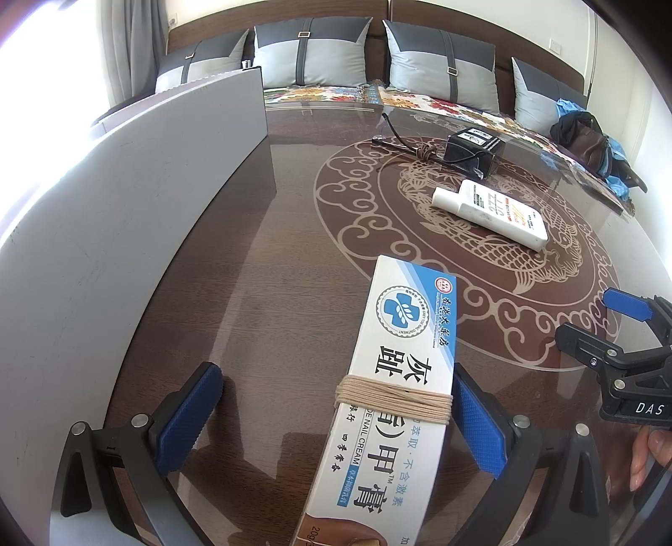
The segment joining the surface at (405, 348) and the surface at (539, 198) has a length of 11.6 inches.
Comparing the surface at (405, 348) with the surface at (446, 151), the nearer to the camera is the surface at (405, 348).
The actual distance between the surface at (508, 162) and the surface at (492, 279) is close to 10.8 inches.
